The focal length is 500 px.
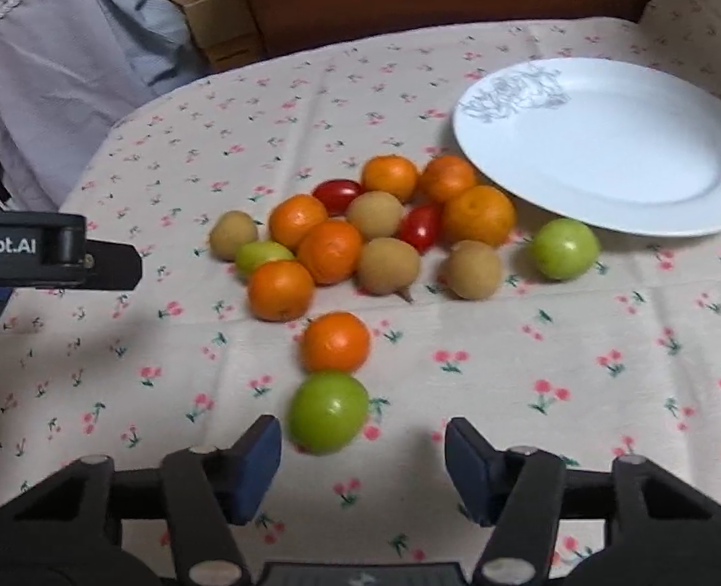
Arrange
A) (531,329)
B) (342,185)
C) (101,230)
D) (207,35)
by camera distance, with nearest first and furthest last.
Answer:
1. (531,329)
2. (342,185)
3. (101,230)
4. (207,35)

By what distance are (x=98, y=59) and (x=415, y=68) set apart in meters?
0.46

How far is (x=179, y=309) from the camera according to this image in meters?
0.27

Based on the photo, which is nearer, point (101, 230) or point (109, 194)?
point (101, 230)

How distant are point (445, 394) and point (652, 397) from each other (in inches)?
3.39

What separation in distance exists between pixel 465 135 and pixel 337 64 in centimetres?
20.2

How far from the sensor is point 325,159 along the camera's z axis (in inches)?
12.95

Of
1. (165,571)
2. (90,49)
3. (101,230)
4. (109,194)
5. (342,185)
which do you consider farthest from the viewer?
(90,49)

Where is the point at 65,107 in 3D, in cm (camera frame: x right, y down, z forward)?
(-42.5, -27.2, 59.6)

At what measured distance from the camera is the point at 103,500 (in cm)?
7.0

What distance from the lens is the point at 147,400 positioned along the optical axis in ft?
0.76

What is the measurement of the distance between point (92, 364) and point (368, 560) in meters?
0.19

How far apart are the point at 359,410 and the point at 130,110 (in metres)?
0.63

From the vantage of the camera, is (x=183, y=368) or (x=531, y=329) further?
(x=183, y=368)

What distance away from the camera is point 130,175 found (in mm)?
391

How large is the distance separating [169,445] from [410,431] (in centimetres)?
11.2

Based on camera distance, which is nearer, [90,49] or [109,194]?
[109,194]

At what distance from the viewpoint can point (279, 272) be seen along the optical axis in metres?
0.23

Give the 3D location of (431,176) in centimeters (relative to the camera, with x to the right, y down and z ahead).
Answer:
(3.7, -6.2, 25.8)

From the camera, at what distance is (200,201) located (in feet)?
1.10

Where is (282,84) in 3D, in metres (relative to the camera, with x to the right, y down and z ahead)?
(-0.071, -0.190, 0.423)

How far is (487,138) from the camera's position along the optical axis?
27.9 centimetres

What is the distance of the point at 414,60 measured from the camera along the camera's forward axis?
1.302 feet
